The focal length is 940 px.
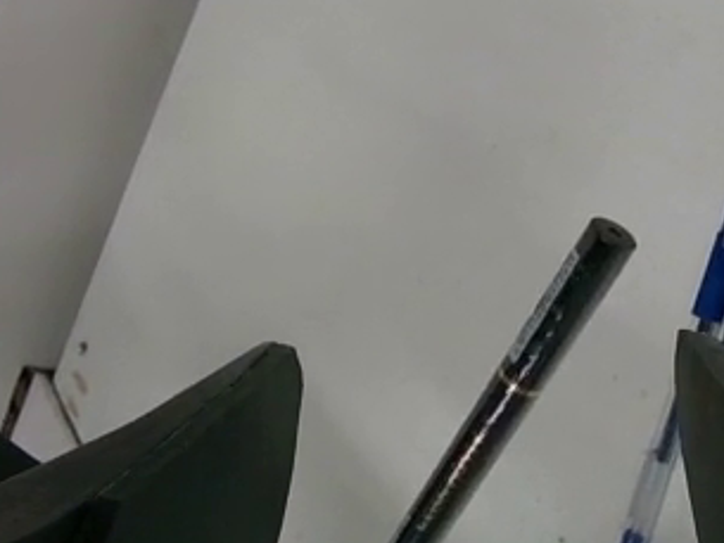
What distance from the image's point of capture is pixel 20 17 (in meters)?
0.653

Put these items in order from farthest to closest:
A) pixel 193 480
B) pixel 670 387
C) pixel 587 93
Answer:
pixel 587 93 → pixel 670 387 → pixel 193 480

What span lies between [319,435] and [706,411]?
0.349 meters

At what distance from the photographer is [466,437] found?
19.2 cm

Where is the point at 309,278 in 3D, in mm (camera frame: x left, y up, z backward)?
(25, -3, -489)

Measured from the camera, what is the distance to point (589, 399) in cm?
33.2

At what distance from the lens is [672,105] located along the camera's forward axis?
322 mm

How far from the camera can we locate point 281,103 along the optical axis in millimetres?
544

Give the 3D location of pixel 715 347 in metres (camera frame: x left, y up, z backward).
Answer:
(-0.051, -0.011, -0.130)

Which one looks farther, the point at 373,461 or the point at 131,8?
the point at 131,8

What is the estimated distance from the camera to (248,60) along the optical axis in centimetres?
58.4

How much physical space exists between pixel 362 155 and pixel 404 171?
0.038 metres

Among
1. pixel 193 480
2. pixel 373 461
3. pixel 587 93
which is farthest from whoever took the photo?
pixel 373 461

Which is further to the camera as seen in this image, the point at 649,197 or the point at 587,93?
the point at 587,93

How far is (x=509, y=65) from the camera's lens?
0.395 meters

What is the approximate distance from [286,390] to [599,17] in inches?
10.37

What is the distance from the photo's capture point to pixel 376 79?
472mm

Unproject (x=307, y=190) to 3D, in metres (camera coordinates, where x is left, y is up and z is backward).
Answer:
(0.028, 0.043, -0.505)

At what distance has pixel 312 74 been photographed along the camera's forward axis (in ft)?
1.715

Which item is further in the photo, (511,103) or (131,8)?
(131,8)

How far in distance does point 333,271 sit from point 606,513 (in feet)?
0.663

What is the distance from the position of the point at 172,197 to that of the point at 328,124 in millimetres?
171

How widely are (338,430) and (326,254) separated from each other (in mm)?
89
